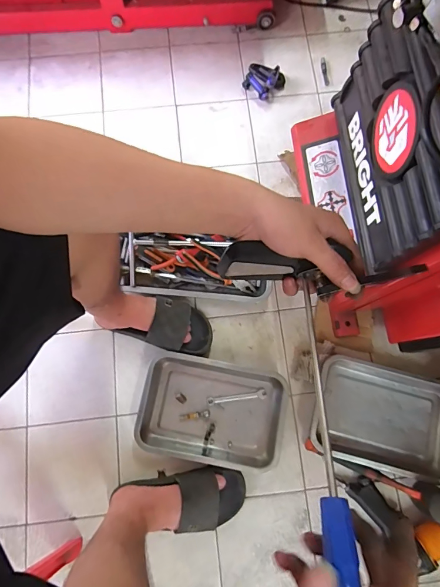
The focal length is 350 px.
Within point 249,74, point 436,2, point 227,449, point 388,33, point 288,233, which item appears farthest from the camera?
point 249,74

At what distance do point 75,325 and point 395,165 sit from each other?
726 millimetres

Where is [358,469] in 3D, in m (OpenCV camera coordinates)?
(0.300, 0.380, 0.751)

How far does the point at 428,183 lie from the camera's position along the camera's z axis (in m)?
0.397

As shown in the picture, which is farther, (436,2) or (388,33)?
(388,33)

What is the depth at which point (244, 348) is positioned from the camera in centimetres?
82.3

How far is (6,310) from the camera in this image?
345 millimetres

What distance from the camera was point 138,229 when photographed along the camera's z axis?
32.5cm

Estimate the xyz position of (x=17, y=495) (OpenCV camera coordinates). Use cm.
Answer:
(-44.6, 44.4, 75.8)

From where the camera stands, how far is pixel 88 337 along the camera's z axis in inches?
32.67

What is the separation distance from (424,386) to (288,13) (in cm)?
111.4

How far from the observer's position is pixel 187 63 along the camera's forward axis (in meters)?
1.007

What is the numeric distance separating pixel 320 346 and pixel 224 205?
577 mm

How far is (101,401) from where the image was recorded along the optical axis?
794mm

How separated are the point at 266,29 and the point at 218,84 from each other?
229mm

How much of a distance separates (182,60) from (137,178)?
3.036 feet

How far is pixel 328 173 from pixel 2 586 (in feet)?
2.368

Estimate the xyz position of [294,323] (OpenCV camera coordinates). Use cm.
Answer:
(18.0, 7.3, 83.9)

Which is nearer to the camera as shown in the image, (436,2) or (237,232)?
(436,2)

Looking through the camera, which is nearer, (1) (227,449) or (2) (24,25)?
(1) (227,449)

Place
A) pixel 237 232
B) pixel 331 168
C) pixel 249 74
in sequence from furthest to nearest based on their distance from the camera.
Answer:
pixel 249 74 → pixel 331 168 → pixel 237 232

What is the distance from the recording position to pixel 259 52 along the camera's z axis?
3.353 feet

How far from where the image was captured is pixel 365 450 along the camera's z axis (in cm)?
75.7
